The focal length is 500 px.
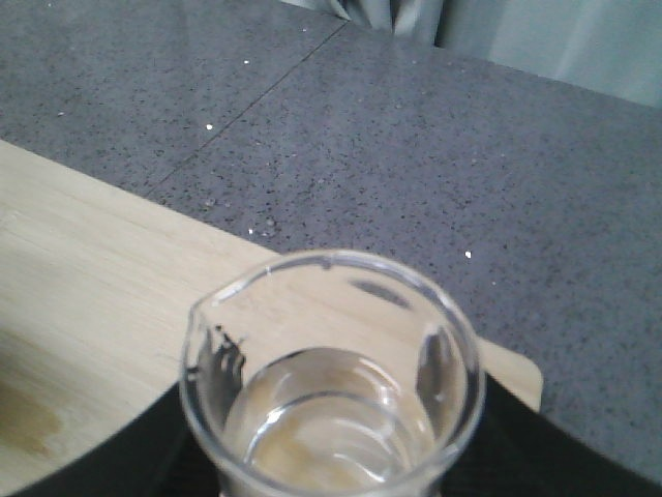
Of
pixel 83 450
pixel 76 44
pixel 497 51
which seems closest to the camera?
pixel 83 450

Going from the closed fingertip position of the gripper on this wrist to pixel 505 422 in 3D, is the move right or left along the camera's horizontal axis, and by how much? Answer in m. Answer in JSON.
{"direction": "right", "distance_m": 0.026}

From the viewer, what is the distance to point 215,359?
99mm

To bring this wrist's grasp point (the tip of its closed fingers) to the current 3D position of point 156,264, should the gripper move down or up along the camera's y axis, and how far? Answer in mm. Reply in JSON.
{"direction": "up", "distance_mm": 20}

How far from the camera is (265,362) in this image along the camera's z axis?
0.115 meters

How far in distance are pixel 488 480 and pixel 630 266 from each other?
0.264m

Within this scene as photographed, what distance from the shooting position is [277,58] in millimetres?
421

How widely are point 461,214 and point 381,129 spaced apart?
0.095 meters

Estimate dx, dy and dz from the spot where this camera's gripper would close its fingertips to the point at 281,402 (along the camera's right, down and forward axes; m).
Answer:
(-0.013, 0.007, 0.004)

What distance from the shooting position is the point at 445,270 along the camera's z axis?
270 millimetres

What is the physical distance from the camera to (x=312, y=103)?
1.239 feet

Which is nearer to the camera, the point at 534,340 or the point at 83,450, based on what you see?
the point at 83,450

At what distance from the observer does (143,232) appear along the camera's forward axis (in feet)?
0.778

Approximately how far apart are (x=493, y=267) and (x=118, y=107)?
0.858 feet

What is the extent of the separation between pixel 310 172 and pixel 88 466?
0.853ft

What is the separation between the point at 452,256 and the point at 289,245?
3.54 inches

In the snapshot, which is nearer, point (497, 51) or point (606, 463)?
point (606, 463)

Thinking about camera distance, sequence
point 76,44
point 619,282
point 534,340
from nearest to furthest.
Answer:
1. point 534,340
2. point 619,282
3. point 76,44

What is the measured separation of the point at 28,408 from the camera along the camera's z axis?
173 millimetres

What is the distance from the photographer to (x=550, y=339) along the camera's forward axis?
246 millimetres

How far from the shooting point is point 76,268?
0.218 m

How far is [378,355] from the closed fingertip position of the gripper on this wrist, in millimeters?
10

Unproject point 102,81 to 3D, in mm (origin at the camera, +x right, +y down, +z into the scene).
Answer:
(-164, -111, 361)

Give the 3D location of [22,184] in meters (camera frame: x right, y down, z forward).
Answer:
(-0.153, -0.026, 0.250)

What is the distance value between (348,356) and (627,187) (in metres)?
0.306

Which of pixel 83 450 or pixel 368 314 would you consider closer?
pixel 368 314

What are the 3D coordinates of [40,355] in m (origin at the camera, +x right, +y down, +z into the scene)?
(-0.108, 0.043, 0.188)
